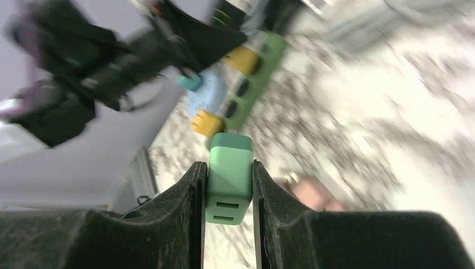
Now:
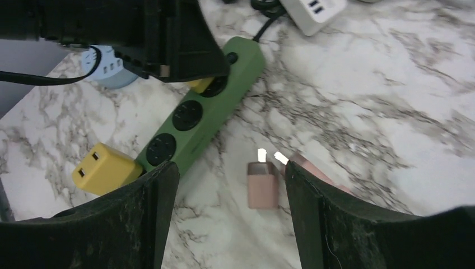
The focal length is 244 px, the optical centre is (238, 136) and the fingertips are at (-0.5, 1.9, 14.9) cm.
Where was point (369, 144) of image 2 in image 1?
[371, 163]
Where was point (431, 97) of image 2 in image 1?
[433, 117]
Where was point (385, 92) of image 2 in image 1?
[389, 114]
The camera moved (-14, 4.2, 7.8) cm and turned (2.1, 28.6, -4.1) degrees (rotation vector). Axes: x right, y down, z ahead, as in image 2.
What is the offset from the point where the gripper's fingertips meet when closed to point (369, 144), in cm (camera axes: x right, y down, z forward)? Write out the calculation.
In image 1: (371, 163)
Lens distortion: small
Without the rotation = (371, 163) rotated by (-2.1, -28.6, 4.1) degrees = (236, 173)
Disparity in x = 236 - 369 = -133 px
Pixels from centre = 236 - 238 = -2 px
Depth = (focal length · move right - pixels from centre · move ahead) / disparity = (244 · (-14) - (-2) · 7.8) / (-133) = (-3416 - (-15.6)) / (-133) = -3400.4 / (-133) = 25.6 cm
Right of the camera ≈ 13.9 cm
Down from the camera ≈ 0.9 cm
From the fingertips = (right, down, depth) - fingertips = (13.9, 0.9, 25.6) - (-0.5, 1.9, 14.9) = (14.4, -1.0, 10.7) cm
If I closed now, would that point be between the fingertips? no
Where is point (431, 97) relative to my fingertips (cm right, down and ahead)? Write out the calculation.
In image 1: (433, 117)
Lens distortion: small
Without the rotation = (433, 117) rotated by (-2.1, -28.6, 4.1) degrees = (281, 136)
Disparity in x = 281 - 431 = -150 px
Pixels from centre = 281 - 238 = 43 px
Depth = (focal length · move right - pixels from centre · move ahead) / disparity = (244 · (-14) - 43 · 7.8) / (-150) = (-3416 - 335.4) / (-150) = -3751.4 / (-150) = 25.0 cm
Right of the camera ≈ 20.0 cm
Down from the camera ≈ -4.1 cm
From the fingertips = (right, down, depth) - fingertips = (20.0, -4.1, 25.0) - (-0.5, 1.9, 14.9) = (20.5, -6.0, 10.1) cm
If I closed now, would that point be between the fingertips? no
